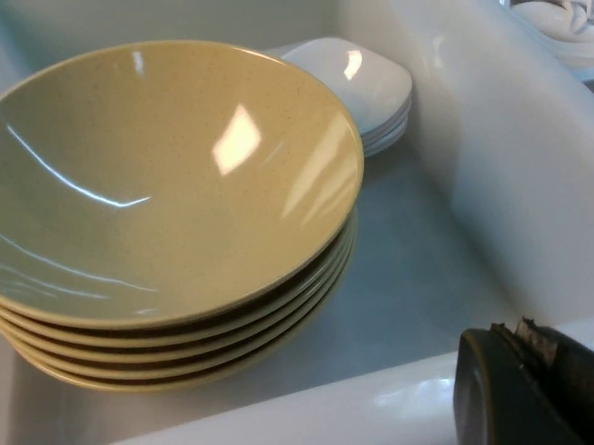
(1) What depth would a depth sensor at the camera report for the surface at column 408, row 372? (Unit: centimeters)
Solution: 20.2 cm
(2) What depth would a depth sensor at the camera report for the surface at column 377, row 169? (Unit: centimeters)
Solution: 47.9 cm
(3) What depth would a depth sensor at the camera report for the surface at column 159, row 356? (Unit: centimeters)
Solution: 25.0 cm
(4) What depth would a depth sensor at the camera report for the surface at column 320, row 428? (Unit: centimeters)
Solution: 19.2 cm
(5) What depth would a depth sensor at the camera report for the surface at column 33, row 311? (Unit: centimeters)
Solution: 23.5 cm
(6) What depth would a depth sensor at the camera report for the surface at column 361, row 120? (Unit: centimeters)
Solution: 44.6 cm
